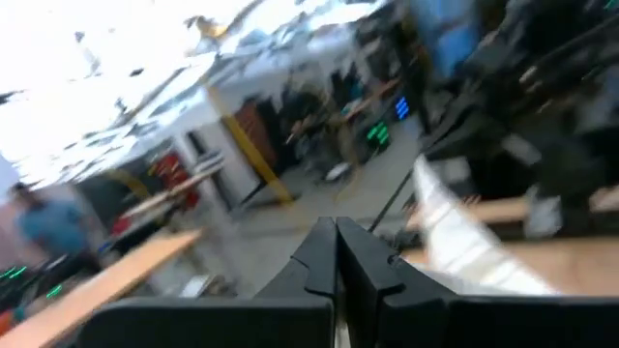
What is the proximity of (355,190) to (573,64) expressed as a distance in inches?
149.58

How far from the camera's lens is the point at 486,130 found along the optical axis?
34.4 cm

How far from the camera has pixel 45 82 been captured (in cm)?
359.9

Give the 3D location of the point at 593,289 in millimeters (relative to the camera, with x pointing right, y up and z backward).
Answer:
(440, -175, -486)

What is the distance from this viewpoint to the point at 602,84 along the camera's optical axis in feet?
1.060

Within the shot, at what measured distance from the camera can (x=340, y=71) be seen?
4.521m

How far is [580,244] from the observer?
1.900 feet

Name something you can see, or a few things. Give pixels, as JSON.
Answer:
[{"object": "cloth", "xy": [464, 241]}]

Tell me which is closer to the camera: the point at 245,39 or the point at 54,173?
the point at 54,173

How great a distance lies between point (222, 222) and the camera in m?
4.531

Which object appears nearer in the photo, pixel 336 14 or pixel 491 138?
pixel 491 138

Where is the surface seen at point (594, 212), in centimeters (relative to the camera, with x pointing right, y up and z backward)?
(50.9, -6.2, -55.9)

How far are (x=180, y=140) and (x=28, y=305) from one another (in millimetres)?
2625

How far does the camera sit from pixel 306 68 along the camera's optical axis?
4556 mm

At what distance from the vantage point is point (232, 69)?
15.067 ft

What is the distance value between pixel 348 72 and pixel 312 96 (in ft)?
2.007

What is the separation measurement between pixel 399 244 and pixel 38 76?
453.6 centimetres

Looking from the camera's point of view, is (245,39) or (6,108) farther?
(245,39)
